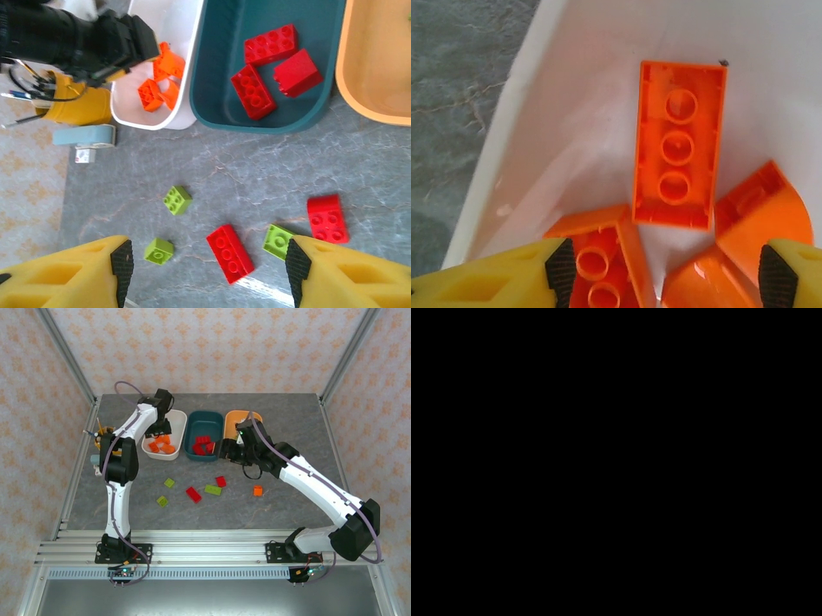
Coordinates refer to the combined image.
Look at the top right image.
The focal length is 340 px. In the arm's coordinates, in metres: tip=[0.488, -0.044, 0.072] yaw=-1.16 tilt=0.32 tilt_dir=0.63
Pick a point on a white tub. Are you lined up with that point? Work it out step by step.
White tub: at (555, 93)
Spot straight below the gripper: (675, 201)
Error right in the image ≈ -0.051 m
Error up in the image ≈ 0.043 m
Image right, in the arm's axes = (cos(yaw), sin(yaw)) = (cos(-1.16), sin(-1.16)) = (0.399, -0.917)
Image up, in the arm's axes = (-sin(yaw), cos(yaw)) = (0.917, 0.399)
Move = error right * image right + error up * image up = -0.051 * (0.399, -0.917) + 0.043 * (0.917, 0.399) = (0.019, 0.064) m
Target = tip + move = (0.488, -0.044) + (0.019, 0.064) = (0.507, 0.020) m
Length of the move = sqrt(0.019^2 + 0.064^2) = 0.067 m
Lined up (within 0.02 m)? 0.067 >= 0.02, so no
